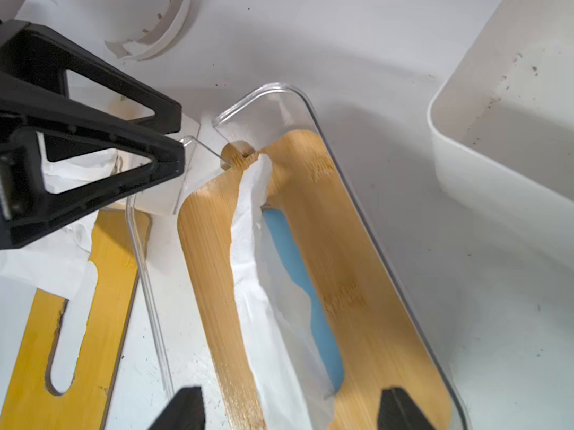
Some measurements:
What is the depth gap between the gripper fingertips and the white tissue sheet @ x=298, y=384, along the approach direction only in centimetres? 2.5 centimetres.
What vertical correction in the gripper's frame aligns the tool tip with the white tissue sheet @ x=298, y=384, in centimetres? 2.5 centimetres down.
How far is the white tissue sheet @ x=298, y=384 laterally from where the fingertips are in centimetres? 0.3 centimetres right.
